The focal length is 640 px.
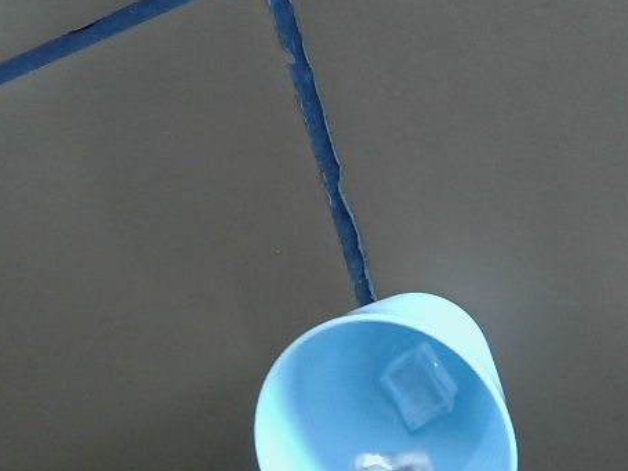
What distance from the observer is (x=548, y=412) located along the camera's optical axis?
25.1 centimetres

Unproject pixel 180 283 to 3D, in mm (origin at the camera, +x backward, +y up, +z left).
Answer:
(-297, -22, 61)

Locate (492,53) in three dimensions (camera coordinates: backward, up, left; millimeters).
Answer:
(-242, 71, -69)

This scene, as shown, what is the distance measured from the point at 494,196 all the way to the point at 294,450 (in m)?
0.12

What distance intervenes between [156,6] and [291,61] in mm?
70

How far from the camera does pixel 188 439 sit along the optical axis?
0.30 meters

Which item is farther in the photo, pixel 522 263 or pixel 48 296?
pixel 48 296

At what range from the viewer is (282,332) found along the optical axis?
0.28 metres

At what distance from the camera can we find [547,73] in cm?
23.6

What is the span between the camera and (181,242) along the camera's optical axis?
29.4 centimetres

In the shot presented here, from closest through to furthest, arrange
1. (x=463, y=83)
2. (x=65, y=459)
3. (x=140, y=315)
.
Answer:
(x=463, y=83)
(x=140, y=315)
(x=65, y=459)

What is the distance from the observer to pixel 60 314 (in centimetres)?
32.0

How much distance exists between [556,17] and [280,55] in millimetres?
111

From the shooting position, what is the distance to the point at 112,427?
12.51 inches

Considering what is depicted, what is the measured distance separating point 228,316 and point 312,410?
0.266 feet

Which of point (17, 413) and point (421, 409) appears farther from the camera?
point (17, 413)

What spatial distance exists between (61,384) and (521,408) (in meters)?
0.22

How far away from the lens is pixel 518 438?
25.6cm

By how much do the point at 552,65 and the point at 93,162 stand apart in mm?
208

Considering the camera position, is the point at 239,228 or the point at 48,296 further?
the point at 48,296

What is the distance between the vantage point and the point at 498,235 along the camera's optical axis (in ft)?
0.82

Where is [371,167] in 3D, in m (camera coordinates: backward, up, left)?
(-0.262, 0.028, -0.024)

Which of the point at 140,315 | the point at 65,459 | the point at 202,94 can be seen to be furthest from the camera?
the point at 65,459
